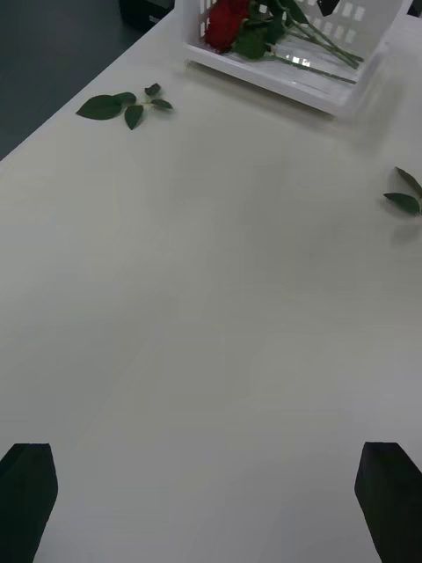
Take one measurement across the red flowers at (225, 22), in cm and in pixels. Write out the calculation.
Actual size ≈ 6.2 cm
Endpoints: (209, 14), (239, 29)
Size in pixels = √((239 - 209)² + (29 - 14)²) = 34 px
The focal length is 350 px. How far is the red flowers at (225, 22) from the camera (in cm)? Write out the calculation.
Distance from the camera = focal length × actual size / size in pixels = 350 × 6.2 / 34 = 63.8 cm
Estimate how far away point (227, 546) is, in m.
0.312
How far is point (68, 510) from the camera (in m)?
0.317
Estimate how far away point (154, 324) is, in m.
0.410
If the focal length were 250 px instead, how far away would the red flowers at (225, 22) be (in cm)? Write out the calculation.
Distance from the camera = focal length × actual size / size in pixels = 250 × 6.2 / 34 = 45.6 cm
